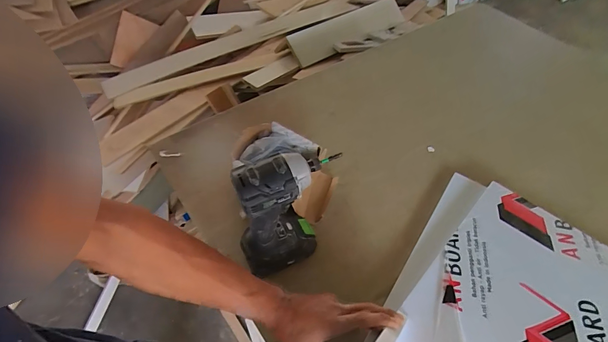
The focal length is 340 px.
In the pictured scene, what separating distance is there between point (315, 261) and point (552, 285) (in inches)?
14.96

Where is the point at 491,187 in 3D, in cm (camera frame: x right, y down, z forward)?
(36.1, 3.2, 65.7)

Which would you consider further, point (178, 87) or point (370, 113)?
point (178, 87)

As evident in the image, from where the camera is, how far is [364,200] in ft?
2.24

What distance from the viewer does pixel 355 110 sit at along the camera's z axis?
32.75 inches

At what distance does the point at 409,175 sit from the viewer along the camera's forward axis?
72.1cm

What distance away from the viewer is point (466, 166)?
2.399 feet

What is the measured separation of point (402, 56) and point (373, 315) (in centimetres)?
69.1

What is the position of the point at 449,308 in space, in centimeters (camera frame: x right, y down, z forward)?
(22.0, 20.9, 51.7)

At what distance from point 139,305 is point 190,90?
0.82 metres

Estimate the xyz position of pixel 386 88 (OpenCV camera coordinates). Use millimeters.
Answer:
(212, -212, 871)

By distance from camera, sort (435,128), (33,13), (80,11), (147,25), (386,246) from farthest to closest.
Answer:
(147,25) → (80,11) → (33,13) → (435,128) → (386,246)

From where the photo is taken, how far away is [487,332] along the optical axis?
0.50 m

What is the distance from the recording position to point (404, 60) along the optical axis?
90.0cm

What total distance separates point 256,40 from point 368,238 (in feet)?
3.69

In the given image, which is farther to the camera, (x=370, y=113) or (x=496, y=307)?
(x=370, y=113)

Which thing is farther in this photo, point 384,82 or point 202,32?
point 202,32

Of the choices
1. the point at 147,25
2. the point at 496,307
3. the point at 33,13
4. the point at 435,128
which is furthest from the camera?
the point at 147,25

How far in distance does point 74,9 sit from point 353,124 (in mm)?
1469

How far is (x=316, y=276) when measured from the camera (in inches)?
22.80

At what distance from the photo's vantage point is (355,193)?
69.1 centimetres

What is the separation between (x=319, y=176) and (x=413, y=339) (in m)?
0.34

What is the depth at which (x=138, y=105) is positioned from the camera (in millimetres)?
1537
